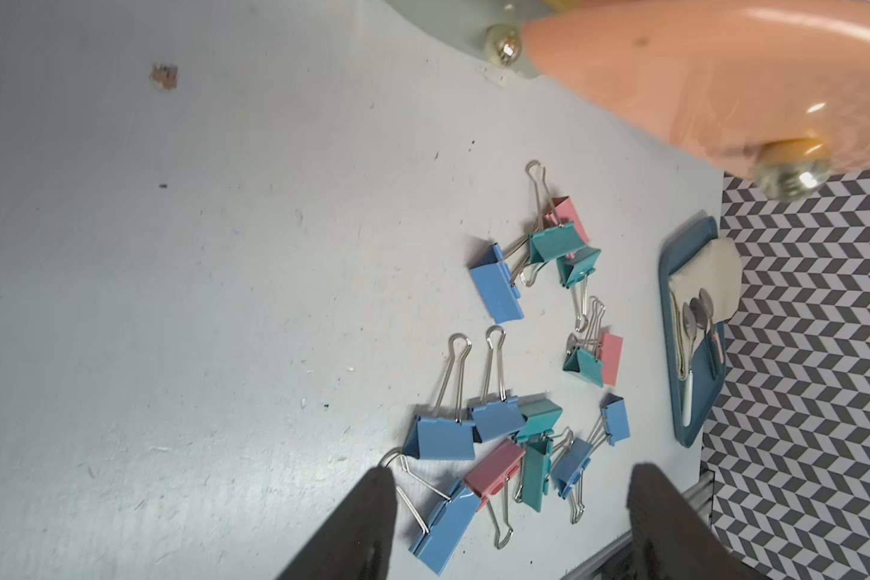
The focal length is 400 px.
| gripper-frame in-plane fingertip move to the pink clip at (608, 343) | 5.1 in right, then 7.9 in down |
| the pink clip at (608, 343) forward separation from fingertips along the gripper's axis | 11.3 in |
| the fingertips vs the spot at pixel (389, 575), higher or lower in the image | higher |
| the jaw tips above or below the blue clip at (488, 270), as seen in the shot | below |
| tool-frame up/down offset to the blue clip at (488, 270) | 2.5 in down |
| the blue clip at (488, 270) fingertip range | 8.2 in |
